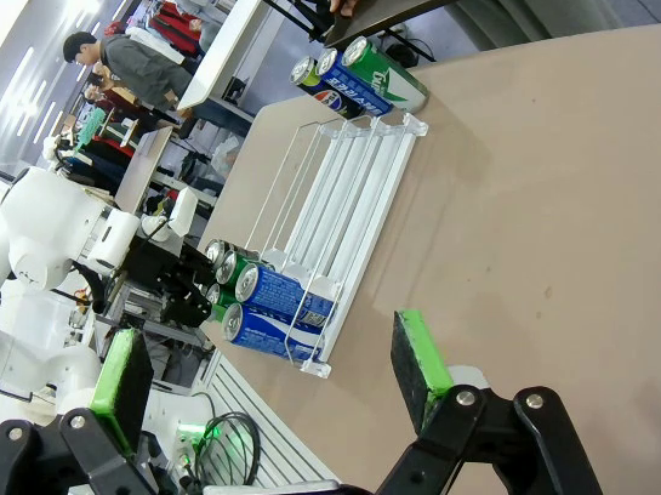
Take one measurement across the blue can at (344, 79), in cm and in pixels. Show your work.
Physical size ≈ 13.7 cm
Edges: (320, 56), (381, 115)
Apparent size = √((381 − 320)² + (115 − 56)²) = 85 px
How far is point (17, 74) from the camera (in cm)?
367.5
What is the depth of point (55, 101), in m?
4.161
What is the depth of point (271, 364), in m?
0.679
